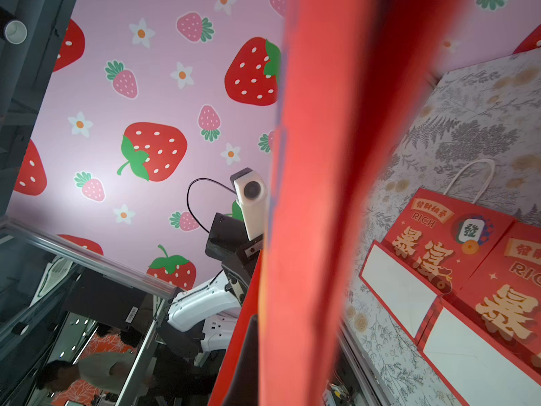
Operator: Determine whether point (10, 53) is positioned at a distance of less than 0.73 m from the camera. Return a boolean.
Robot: False
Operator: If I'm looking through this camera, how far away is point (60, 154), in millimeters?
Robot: 637 mm
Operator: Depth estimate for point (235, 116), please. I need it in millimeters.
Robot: 684 mm
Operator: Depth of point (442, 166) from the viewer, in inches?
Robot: 22.0 in
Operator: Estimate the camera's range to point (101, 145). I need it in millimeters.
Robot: 648 mm
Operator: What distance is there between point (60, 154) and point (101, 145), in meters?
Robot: 0.117 m
